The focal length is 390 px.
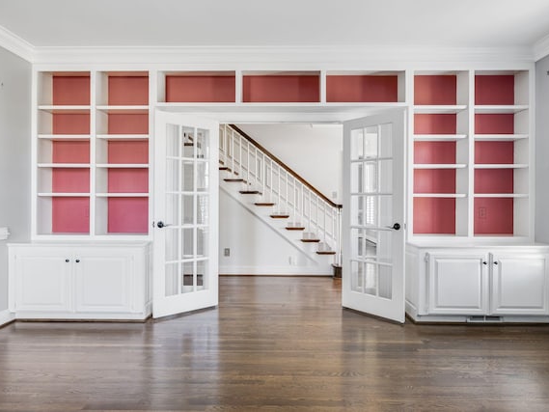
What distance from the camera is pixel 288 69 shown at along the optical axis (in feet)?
14.0

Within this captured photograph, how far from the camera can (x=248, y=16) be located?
3.50 m

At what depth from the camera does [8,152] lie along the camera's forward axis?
3.99 m

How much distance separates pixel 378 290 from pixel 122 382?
8.72 feet

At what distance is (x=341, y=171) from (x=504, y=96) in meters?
3.93

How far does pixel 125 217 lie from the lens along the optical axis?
15.1 ft

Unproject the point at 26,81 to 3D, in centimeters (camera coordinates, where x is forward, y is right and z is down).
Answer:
(426, -271, -136)

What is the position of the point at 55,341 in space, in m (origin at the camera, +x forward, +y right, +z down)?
(3.49, -1.96, 1.21)

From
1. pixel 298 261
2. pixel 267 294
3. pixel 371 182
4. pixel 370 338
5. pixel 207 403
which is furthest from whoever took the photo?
pixel 298 261

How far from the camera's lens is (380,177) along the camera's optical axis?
4151 mm

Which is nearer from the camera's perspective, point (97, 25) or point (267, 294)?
point (97, 25)

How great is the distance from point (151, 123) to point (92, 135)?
0.68 m

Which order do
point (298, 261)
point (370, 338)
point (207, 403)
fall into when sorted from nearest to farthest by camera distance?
point (207, 403) → point (370, 338) → point (298, 261)

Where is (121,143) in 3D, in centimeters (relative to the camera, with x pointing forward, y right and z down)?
(461, -182, -74)

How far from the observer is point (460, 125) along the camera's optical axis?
4.35 meters

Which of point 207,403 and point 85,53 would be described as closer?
point 207,403

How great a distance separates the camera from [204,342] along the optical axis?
3.43m

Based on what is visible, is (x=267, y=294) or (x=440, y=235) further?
(x=267, y=294)

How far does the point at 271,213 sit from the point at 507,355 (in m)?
4.22

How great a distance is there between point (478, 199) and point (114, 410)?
4.13 m

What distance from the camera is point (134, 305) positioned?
13.2 ft

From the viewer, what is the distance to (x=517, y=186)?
14.2 ft

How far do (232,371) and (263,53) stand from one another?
3208 millimetres
